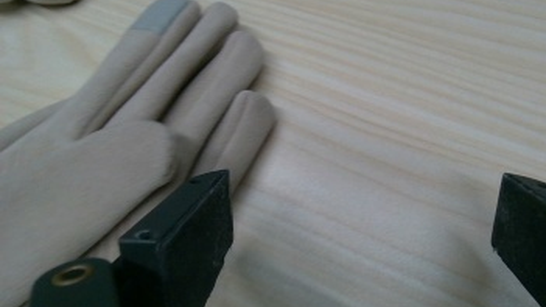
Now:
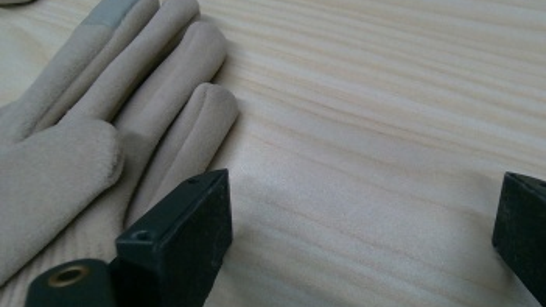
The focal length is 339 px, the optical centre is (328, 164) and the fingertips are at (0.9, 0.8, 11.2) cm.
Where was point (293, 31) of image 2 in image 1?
[325, 45]
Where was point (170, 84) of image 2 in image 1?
[213, 90]
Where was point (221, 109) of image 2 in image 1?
[261, 116]
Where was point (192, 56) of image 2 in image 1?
[233, 64]
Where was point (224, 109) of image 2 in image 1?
[263, 116]
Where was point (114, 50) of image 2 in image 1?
[161, 55]
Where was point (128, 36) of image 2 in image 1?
[174, 42]
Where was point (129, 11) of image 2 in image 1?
[175, 19]
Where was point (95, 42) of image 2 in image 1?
[144, 47]
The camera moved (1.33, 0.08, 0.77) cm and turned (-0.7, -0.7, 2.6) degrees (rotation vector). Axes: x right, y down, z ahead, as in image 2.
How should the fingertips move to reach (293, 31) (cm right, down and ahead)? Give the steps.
Same point in image 1: (325, 45)
Lens distortion: small
Corrected for the turn = (325, 45) rotated by (0.7, 0.7, -2.6) degrees = (324, 41)
Disparity in x = 324 - 293 = 31 px
Pixels from centre = 324 - 328 = -4 px
Depth = (focal length · move right - pixels from centre · move ahead) / disparity = (339 · 1.33 - (-4) · 0.77) / 31 = (450.87 - (-3.08)) / 31 = 453.95 / 31 = 14.6 cm
Right of the camera = (x - centre x) · depth / focal length = (293 - 328) · 14.6 / 339 = -1.5 cm
Down from the camera = (y - centre y) · depth / focal length = (31 - 164) · 14.6 / 339 = -5.7 cm
From the fingertips = (right, down, depth) - fingertips = (-1.5, -5.7, 14.6) - (0.9, 0.8, 11.2) = (-2.4, -6.5, 3.4) cm
Between the fingers? no
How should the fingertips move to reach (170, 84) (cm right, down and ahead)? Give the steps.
Same point in image 1: (213, 90)
Lens distortion: small
Corrected for the turn = (213, 90) rotated by (0.7, 0.7, -2.6) degrees = (214, 91)
Disparity in x = 214 - 170 = 44 px
Pixels from centre = 214 - 328 = -114 px
Depth = (focal length · move right - pixels from centre · move ahead) / disparity = (339 · 1.33 - (-114) · 0.77) / 44 = (450.87 - (-87.78)) / 44 = 538.65 / 44 = 12.2 cm
Right of the camera = (x - centre x) · depth / focal length = (170 - 328) · 12.2 / 339 = -5.7 cm
Down from the camera = (y - centre y) · depth / focal length = (84 - 164) · 12.2 / 339 = -2.9 cm
From the fingertips = (right, down, depth) - fingertips = (-5.7, -2.9, 12.2) - (0.9, 0.8, 11.2) = (-6.6, -3.7, 1.0) cm
Between the fingers? no
